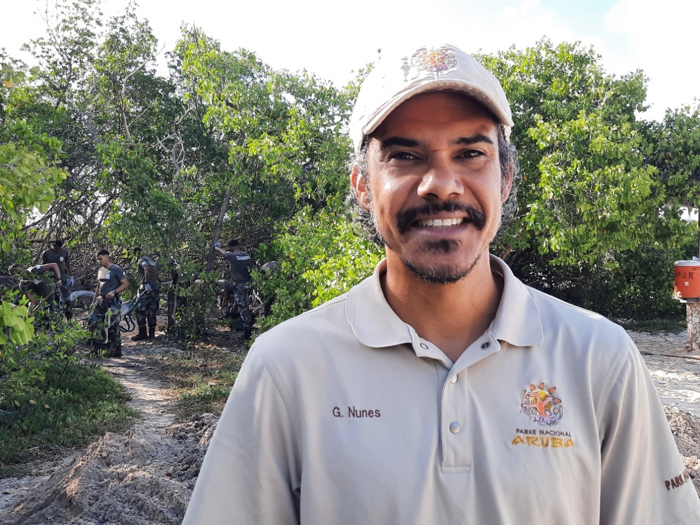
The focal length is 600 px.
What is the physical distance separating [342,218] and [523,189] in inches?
137

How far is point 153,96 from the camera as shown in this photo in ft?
47.1

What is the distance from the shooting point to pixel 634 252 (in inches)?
490

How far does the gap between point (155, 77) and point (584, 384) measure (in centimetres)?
1466

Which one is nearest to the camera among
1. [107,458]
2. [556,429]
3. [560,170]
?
[556,429]

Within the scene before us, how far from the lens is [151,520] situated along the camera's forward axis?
403 cm

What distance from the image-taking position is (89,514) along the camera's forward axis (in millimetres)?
4085

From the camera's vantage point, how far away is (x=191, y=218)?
1162cm

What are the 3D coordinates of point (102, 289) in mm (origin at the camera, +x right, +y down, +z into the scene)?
(-4093, 452, 9935)

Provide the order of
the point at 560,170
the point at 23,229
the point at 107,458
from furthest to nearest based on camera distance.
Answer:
the point at 23,229 → the point at 560,170 → the point at 107,458

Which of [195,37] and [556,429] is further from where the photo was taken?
[195,37]

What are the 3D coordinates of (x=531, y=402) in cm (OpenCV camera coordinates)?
(40, 31, 133)

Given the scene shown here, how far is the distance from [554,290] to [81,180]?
408 inches

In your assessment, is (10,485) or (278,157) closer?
(10,485)

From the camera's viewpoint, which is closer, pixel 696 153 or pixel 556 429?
pixel 556 429

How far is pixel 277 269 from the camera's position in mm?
9218

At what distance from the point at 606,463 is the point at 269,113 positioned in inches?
390

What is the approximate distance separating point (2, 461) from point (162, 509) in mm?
2193

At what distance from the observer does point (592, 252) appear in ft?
31.6

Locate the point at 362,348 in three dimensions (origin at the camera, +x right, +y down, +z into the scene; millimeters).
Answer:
(30, 199, 1400)

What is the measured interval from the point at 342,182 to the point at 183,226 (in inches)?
129

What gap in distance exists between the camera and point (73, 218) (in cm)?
1318

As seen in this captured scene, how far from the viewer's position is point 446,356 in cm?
140
